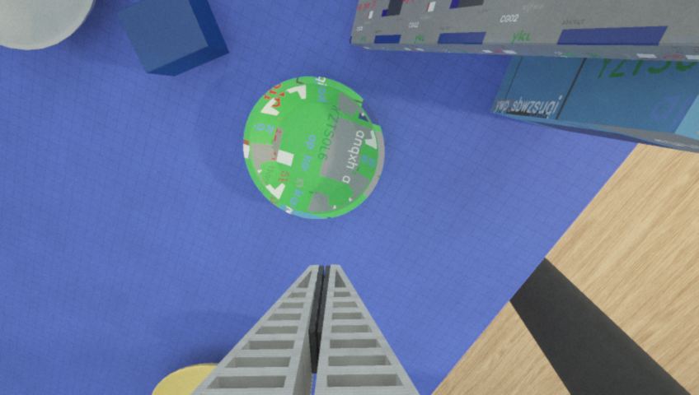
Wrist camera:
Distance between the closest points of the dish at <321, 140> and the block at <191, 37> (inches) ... 1.6 in
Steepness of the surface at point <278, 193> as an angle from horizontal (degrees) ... 51 deg
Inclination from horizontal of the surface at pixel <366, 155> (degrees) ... 49 deg
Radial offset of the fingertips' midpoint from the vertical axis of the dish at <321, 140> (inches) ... 1.6 in
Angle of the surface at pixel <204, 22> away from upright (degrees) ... 0 deg
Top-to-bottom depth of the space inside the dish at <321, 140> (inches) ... 0.6 in
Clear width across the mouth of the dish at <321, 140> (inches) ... 3.7 in
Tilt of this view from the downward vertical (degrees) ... 19 deg
